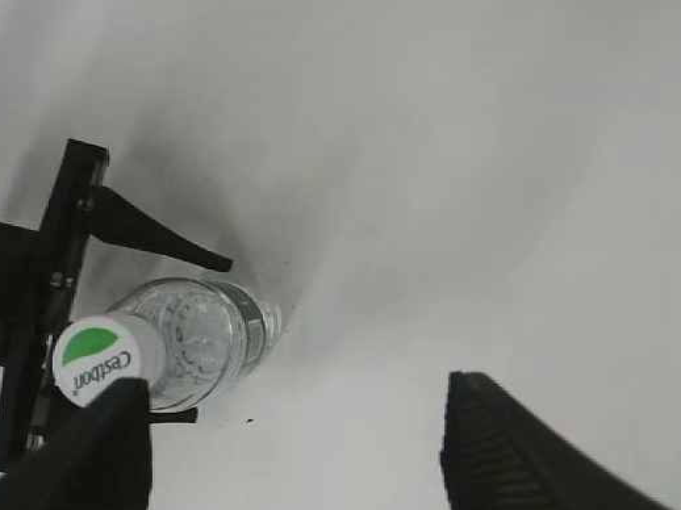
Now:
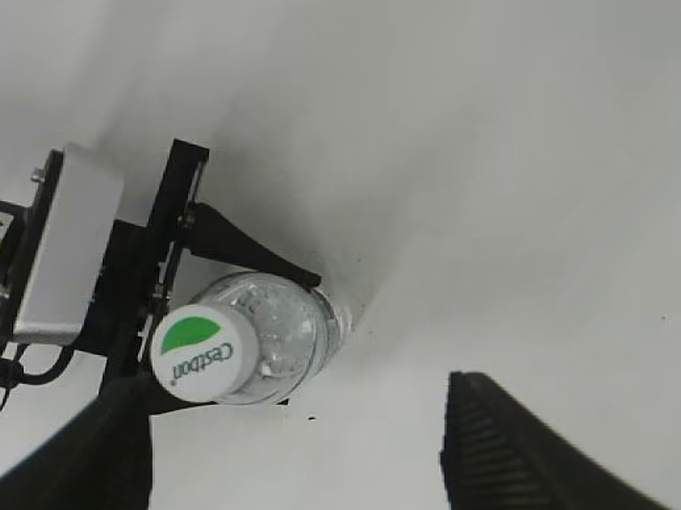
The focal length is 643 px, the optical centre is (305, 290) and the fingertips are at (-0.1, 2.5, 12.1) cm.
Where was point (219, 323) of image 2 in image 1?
[117, 333]
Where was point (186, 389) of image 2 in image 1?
[87, 398]
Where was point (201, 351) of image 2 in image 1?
[101, 360]
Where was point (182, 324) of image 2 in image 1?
[82, 334]
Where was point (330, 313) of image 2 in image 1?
[255, 314]
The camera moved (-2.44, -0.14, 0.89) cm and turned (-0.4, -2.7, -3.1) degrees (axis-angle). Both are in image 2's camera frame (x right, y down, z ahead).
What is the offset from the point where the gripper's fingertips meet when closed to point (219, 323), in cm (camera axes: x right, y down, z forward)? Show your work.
Same point in image 1: (117, 333)
Lens distortion: small
Corrected for the turn = (117, 333) rotated by (0.4, 2.7, 3.1) degrees = (148, 319)
Shift in x = 148 - 219 = -71 px
Pixels from centre = 148 - 305 = -157 px
Depth = (focal length * move right - pixels from centre * move ahead) / shift = (643 * (-2.44) - (-157) * 0.89) / (-71) = (-1568.92 - (-139.73)) / (-71) = -1429.19 / (-71) = 20.1 cm
Right of the camera = (x - centre x) * depth / focal length = (219 - 305) * 20.1 / 643 = -2.7 cm
Down from the camera = (y - centre y) * depth / focal length = (323 - 290) * 20.1 / 643 = 1.0 cm
Offset = (right, down, depth) - fingertips = (-2.7, 1.0, 20.1) - (-0.1, 2.5, 12.1) = (-2.6, -1.5, 8.0) cm
Between the fingers? no
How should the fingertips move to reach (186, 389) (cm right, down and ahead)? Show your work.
Same point in image 1: (87, 398)
Lens distortion: small
Corrected for the turn = (87, 398) rotated by (0.4, 2.7, 3.1) degrees = (115, 381)
Shift in x = 115 - 186 = -71 px
Pixels from centre = 115 - 305 = -190 px
Depth = (focal length * move right - pixels from centre * move ahead) / shift = (643 * (-2.44) - (-190) * 0.89) / (-71) = (-1568.92 - (-169.1)) / (-71) = -1399.82 / (-71) = 19.7 cm
Right of the camera = (x - centre x) * depth / focal length = (186 - 305) * 19.7 / 643 = -3.6 cm
Down from the camera = (y - centre y) * depth / focal length = (389 - 290) * 19.7 / 643 = 3.0 cm
Offset = (right, down, depth) - fingertips = (-3.6, 3.0, 19.7) - (-0.1, 2.5, 12.1) = (-3.5, 0.5, 7.6) cm
Between the fingers? no
